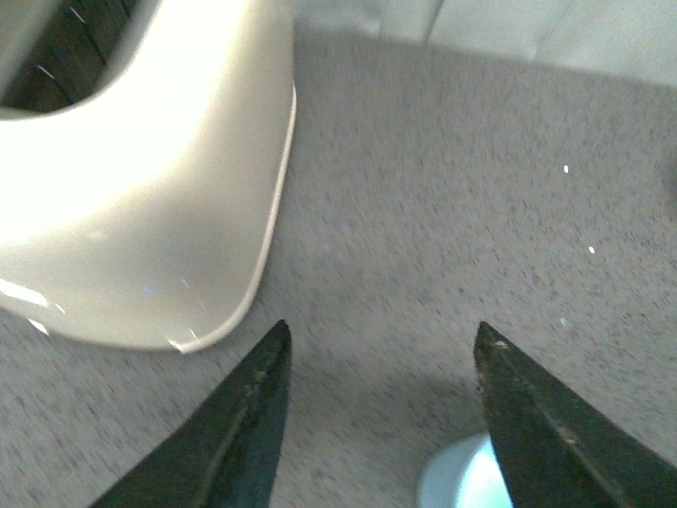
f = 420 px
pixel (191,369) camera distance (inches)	9.2
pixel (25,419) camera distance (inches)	8.4
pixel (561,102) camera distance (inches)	14.3
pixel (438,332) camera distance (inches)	10.3
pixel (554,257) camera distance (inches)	11.7
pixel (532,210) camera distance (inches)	12.2
